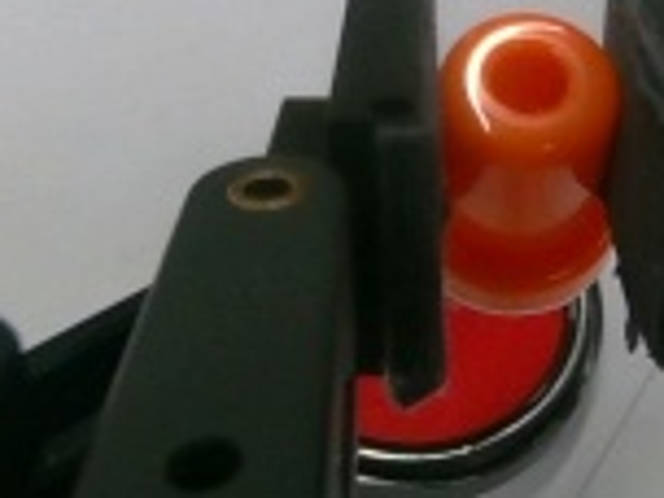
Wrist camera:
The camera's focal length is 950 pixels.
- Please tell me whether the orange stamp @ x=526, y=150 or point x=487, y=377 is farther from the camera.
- point x=487, y=377
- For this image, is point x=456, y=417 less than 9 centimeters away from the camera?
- no
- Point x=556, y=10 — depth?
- I'd say 22.5 centimeters.
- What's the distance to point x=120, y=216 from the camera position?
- 19.7 centimeters from the camera.
